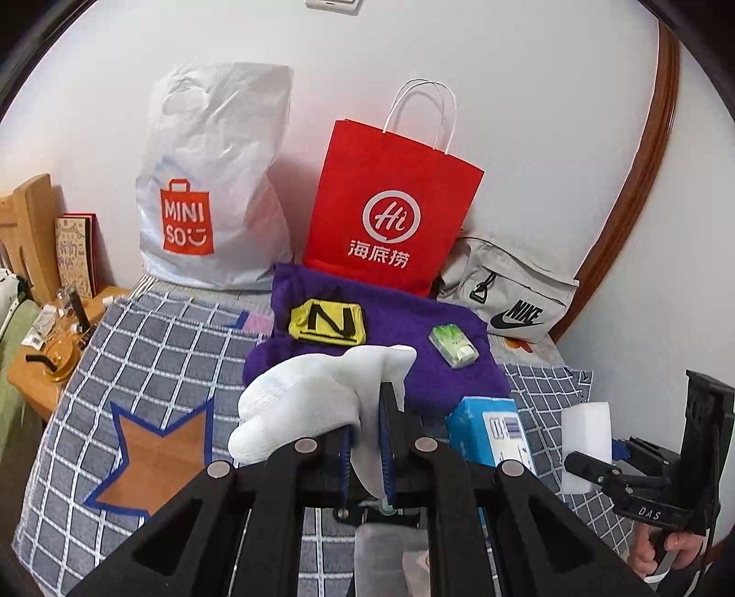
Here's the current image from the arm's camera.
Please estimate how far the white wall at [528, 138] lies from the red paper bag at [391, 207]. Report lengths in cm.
35.1 cm

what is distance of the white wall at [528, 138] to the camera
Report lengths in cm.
40.2 cm

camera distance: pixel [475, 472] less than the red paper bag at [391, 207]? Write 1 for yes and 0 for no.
1

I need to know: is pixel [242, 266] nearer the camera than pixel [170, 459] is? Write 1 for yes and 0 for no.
0

